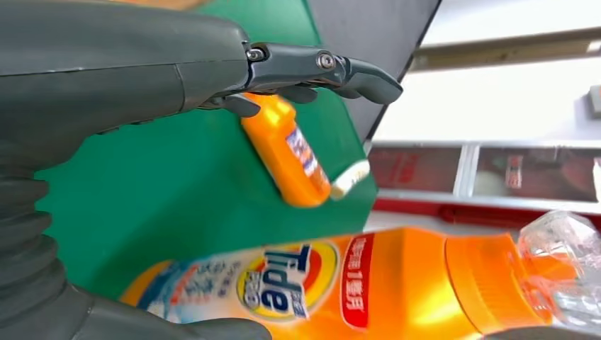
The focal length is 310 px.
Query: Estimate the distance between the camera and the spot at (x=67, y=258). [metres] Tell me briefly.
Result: It's about 0.283 m away.
